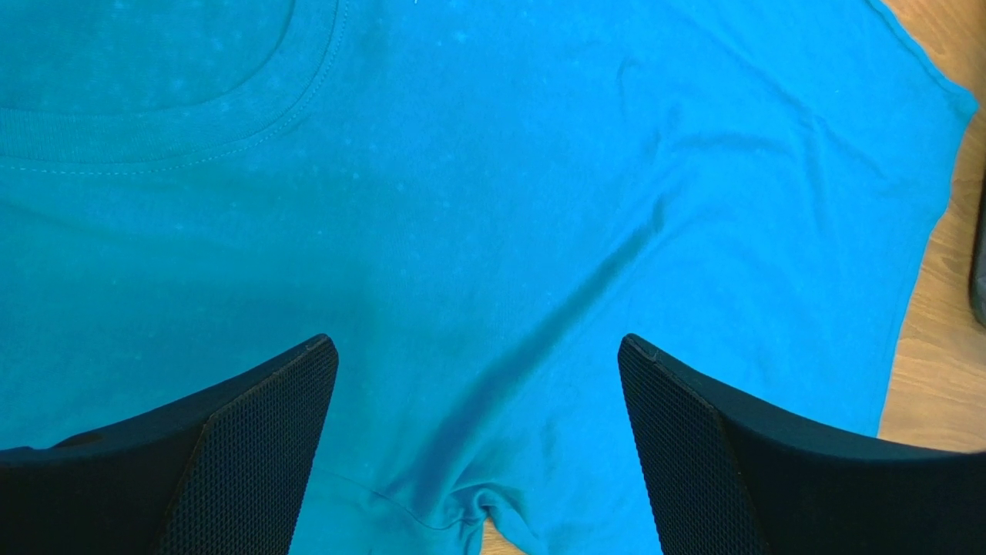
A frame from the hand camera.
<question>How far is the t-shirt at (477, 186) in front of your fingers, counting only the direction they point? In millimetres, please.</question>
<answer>About 111mm.</answer>
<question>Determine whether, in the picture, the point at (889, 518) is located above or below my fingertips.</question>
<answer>Below.</answer>
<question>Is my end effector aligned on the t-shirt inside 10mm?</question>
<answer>No.</answer>
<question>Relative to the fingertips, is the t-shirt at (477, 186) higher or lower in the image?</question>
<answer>Higher.</answer>
